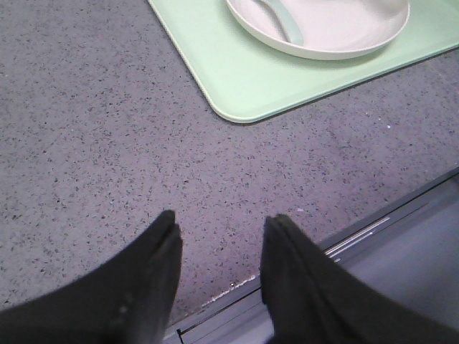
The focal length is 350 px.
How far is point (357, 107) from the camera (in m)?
0.369
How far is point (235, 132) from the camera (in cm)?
34.0
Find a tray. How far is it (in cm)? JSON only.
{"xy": [243, 79], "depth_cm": 37.4}
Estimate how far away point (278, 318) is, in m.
0.101
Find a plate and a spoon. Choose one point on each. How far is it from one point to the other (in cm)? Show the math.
Plate: pixel (337, 29), depth ≈ 42.8 cm
Spoon: pixel (279, 18), depth ≈ 41.1 cm
Difference in the image plane ≈ 7.3 cm
Depth difference = 42.8 − 41.1 = 1.7 cm
Total distance = √(difference in the image plane² + depth difference²) = √(7.3² + 1.7²) = 7.5 cm
